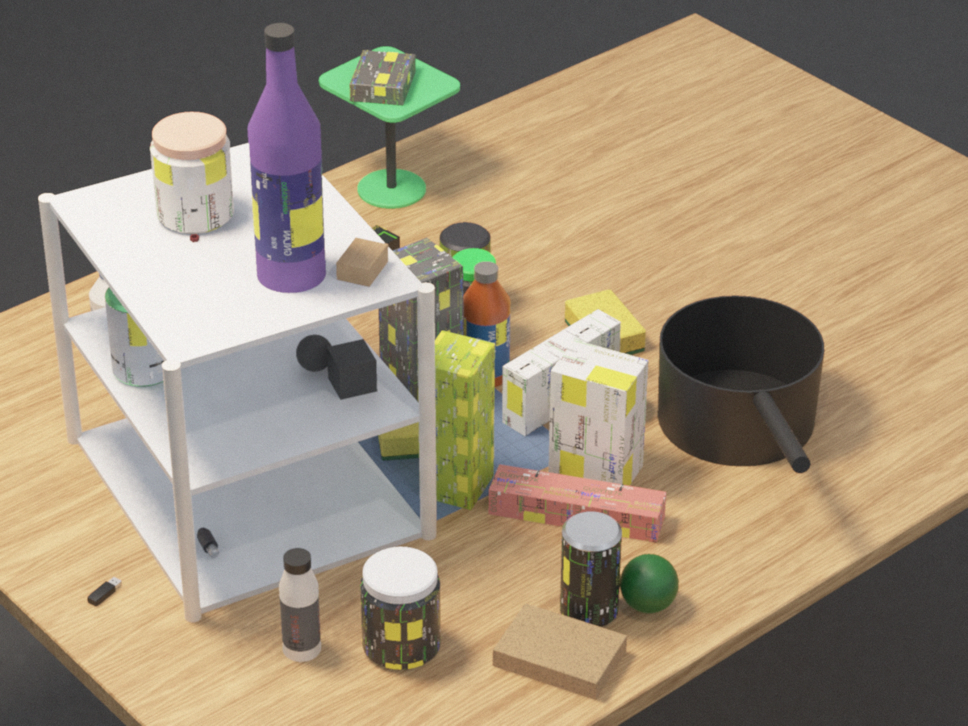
measured depth of the surface at (583,466): 3.00 m
the cube near (352,369) camera depth: 2.84 m
lens-to-bottle near (299,607) distance: 2.72 m
extra depth of the surface at (769,387) over the box near (560,651): 0.42 m
range the cube near (352,369) to the surface at (256,452): 0.15 m
